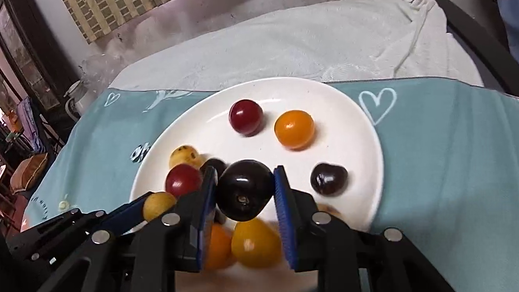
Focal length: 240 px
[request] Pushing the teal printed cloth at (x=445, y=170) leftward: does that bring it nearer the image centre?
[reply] Yes.
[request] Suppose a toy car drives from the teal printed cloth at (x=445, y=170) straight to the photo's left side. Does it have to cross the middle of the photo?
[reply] Yes.
